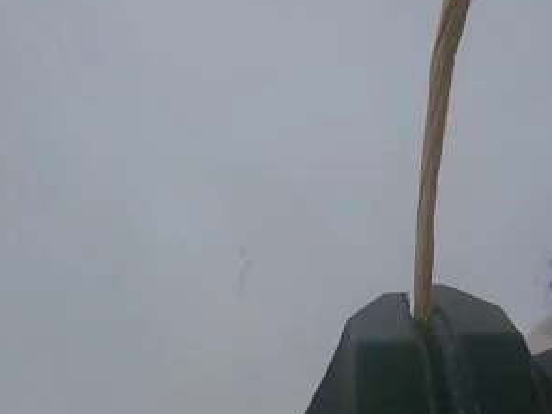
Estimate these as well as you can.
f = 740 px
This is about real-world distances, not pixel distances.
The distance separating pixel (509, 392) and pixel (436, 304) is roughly 1.8 centimetres.
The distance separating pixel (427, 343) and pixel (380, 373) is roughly 0.9 centimetres.
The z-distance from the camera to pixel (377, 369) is 7.0 centimetres.
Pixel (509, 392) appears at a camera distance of 6.5 centimetres.
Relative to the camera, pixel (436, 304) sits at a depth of 8.2 centimetres.
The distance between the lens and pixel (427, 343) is 7.7 centimetres.
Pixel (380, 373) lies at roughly 7.0 centimetres from the camera.
